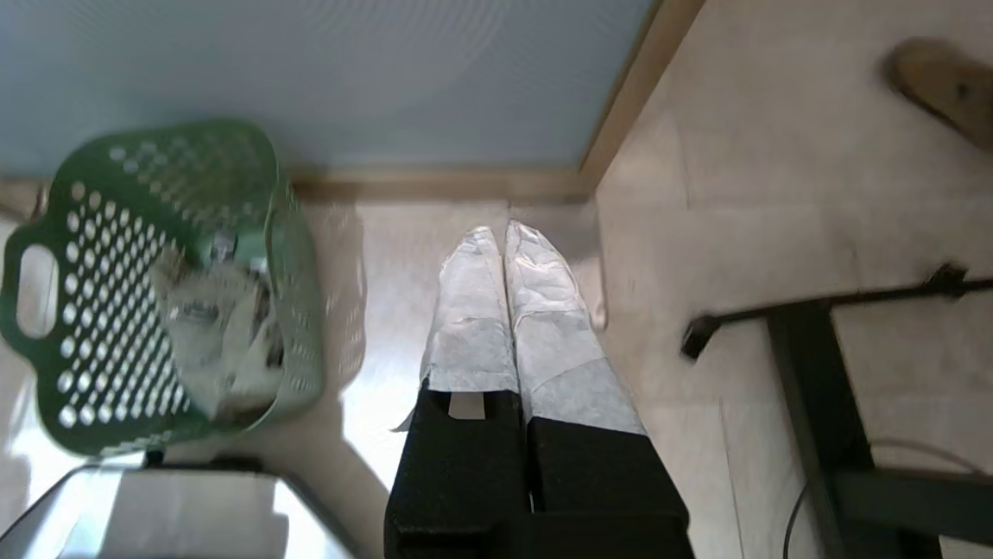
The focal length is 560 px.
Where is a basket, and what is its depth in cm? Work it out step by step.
Location: (166, 185)
Endpoints: (124, 134), (187, 439)
Apparent size = √((187 - 124)² + (439 - 134)²) = 311 px
Real size ≈ 42.2 cm
Depth = focal length · real size / apparent size = 560 · 42.2 / 311 = 76.0 cm
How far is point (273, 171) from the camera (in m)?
0.772
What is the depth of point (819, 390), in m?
0.801
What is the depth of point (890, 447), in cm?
86.1
